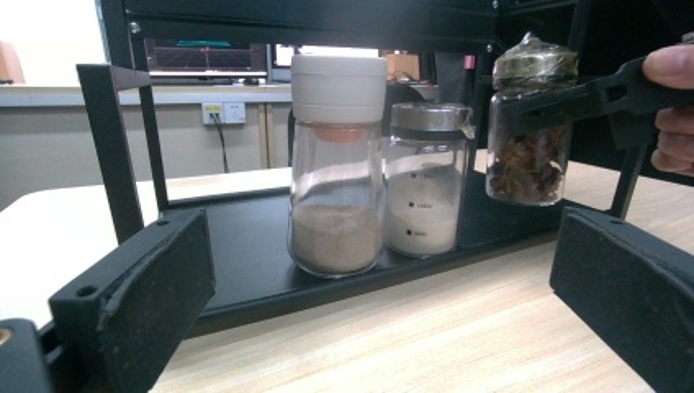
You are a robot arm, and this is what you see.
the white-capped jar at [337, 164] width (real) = 6.7 cm
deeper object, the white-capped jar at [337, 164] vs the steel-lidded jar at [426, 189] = the steel-lidded jar
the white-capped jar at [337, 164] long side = 16.1 cm
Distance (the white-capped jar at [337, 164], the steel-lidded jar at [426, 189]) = 8.7 cm
